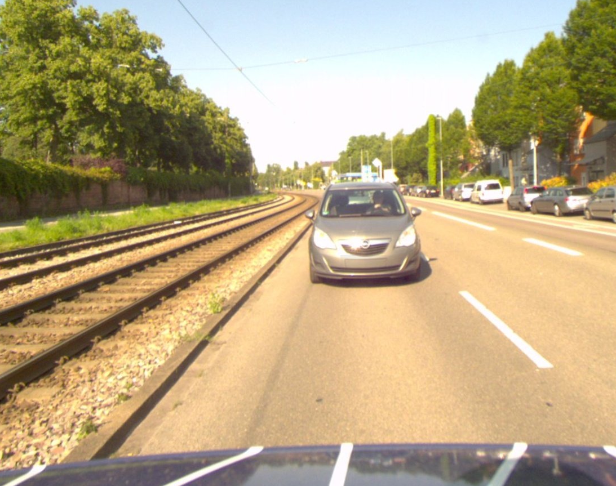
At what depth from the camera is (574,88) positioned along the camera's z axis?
2716 cm

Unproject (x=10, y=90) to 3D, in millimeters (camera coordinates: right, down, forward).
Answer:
(-22122, -11518, 39374)

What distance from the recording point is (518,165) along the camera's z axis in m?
51.0

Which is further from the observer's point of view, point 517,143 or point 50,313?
point 517,143

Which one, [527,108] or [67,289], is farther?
[527,108]

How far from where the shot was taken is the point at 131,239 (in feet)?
57.8

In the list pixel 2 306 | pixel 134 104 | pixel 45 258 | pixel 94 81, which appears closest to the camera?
pixel 2 306

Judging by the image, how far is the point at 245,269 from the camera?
10.8m

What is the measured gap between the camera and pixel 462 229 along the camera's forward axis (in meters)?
17.2

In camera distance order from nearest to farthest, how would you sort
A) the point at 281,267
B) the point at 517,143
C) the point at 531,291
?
the point at 531,291 < the point at 281,267 < the point at 517,143

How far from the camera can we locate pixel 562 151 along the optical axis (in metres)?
35.6

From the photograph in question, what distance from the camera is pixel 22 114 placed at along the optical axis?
3396cm

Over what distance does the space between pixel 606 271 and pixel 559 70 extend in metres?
30.3

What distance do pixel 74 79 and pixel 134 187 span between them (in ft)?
27.2

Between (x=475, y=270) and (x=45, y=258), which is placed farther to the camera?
(x=45, y=258)

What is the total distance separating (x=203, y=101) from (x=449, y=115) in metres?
32.8

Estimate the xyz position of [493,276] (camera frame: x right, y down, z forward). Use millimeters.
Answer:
(3231, 559, 8745)

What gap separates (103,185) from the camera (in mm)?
32893

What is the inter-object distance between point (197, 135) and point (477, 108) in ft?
99.5

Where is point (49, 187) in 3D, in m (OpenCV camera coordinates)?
(-12.60, -2.85, 26.30)

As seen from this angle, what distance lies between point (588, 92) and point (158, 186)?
3199cm

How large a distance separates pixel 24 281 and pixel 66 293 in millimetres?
1992

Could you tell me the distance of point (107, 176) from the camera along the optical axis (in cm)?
3289
